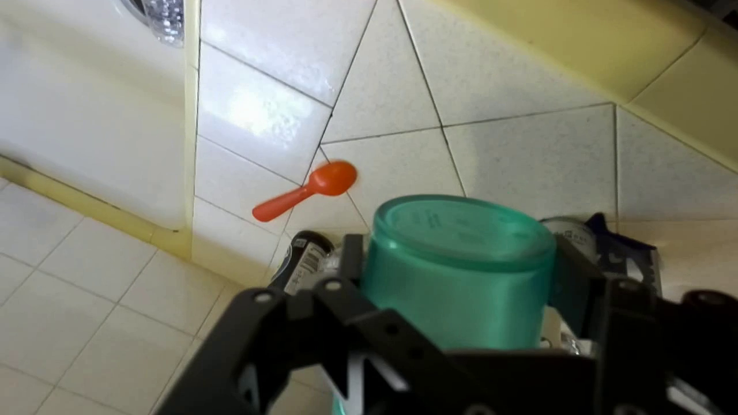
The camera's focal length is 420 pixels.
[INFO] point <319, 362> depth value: 11.9 cm
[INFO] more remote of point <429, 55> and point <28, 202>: point <28, 202>
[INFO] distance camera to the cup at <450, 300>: 14.1 cm
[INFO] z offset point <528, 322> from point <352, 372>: 4.6 cm
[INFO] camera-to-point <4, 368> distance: 45.9 cm
